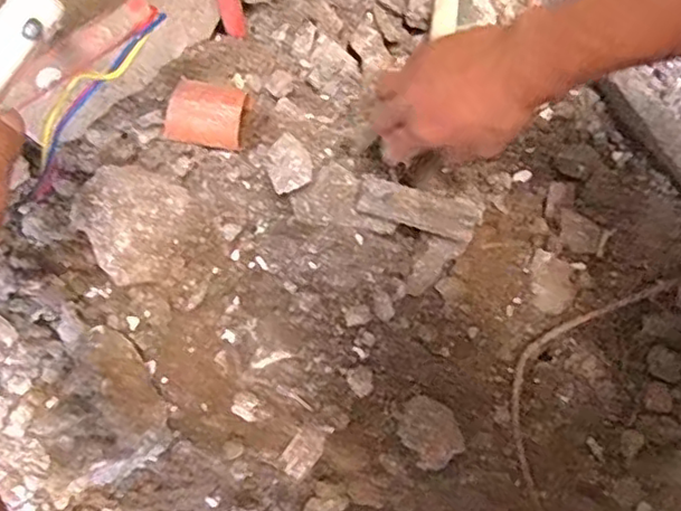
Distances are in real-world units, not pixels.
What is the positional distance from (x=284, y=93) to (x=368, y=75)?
3.89 inches

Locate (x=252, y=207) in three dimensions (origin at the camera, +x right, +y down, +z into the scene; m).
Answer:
(-0.083, -0.046, 0.619)

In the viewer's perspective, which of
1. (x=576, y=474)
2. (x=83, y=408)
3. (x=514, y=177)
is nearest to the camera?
(x=83, y=408)

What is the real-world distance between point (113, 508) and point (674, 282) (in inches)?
22.38

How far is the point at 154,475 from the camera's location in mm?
596

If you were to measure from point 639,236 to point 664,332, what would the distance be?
0.097m

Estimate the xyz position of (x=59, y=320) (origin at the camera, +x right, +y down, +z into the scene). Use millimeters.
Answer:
(-249, 57, 584)

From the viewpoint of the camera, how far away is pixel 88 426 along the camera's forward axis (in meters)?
0.542

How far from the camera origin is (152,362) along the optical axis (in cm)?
61.1

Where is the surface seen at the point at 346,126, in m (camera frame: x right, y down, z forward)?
(0.006, -0.134, 0.679)

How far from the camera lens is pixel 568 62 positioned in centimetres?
40.9

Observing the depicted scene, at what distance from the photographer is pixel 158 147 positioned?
61.9cm

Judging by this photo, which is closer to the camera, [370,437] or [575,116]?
[370,437]

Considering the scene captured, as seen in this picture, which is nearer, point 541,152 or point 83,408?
point 83,408

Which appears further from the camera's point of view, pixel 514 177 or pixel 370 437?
pixel 514 177

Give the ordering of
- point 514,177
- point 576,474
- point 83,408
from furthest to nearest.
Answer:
point 514,177, point 576,474, point 83,408

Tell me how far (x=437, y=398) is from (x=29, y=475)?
37.0cm

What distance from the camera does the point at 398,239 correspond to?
613mm

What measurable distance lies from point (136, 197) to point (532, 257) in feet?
1.279

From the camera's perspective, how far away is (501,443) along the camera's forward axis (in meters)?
0.615

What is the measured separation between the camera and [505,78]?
43.6 centimetres

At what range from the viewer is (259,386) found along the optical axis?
587 mm

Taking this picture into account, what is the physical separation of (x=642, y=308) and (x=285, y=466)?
0.379m
